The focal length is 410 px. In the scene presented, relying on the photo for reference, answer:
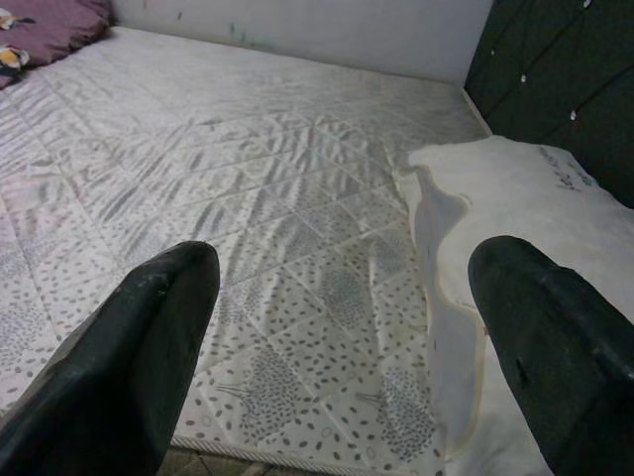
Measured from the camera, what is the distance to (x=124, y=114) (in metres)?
0.893

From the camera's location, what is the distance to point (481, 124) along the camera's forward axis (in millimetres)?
1132

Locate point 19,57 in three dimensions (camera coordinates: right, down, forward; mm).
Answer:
(-726, -443, 978)

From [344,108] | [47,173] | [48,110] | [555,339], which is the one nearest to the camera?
[555,339]

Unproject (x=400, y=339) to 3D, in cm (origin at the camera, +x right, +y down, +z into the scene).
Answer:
(10.8, 13.2, 53.1)

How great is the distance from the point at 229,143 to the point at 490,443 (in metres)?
0.715

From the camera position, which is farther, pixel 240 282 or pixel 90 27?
pixel 90 27

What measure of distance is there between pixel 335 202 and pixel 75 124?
0.566m

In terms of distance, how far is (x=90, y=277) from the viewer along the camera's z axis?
1.735 feet

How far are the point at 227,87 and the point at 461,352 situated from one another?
0.945 meters

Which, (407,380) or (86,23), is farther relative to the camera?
(86,23)

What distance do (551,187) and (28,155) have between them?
2.827 feet

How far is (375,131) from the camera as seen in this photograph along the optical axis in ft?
3.319

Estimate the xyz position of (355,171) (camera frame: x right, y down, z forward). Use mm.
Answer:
(76, -143, 846)

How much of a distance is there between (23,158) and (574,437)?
883 millimetres

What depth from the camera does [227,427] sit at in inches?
16.04

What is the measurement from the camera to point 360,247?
0.659 m

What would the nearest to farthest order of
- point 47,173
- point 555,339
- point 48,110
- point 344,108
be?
point 555,339 → point 47,173 → point 48,110 → point 344,108

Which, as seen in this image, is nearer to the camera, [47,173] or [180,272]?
[180,272]

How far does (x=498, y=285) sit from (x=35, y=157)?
0.852m

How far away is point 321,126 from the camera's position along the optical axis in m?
0.989

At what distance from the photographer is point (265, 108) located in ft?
3.343

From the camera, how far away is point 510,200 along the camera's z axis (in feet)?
1.738
